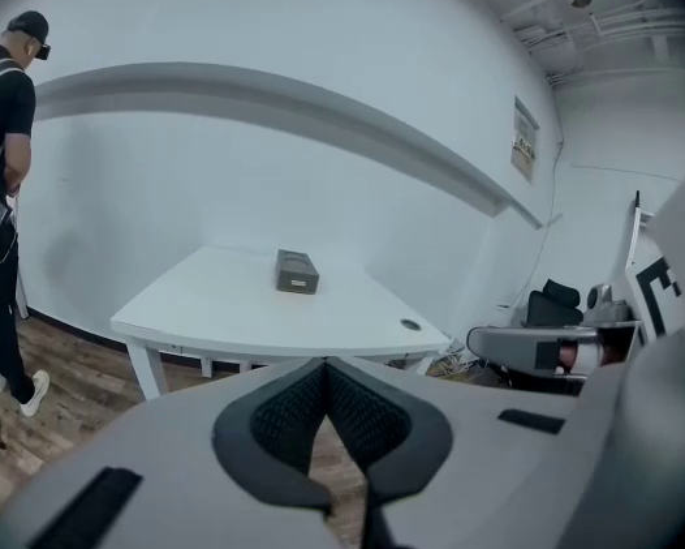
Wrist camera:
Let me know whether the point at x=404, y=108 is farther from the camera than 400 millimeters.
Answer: yes
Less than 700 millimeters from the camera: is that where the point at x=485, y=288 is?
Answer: no
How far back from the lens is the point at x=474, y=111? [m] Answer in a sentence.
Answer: The point at x=474, y=111 sits 0.800 meters from the camera.
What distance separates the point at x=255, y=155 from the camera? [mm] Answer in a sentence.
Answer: The point at x=255, y=155 appears at a camera distance of 709 millimeters.
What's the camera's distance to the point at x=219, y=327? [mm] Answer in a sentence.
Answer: The distance from the camera to the point at x=219, y=327 is 337 millimeters.
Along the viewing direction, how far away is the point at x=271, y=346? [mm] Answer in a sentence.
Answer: In camera coordinates, the point at x=271, y=346 has a depth of 349 millimeters.
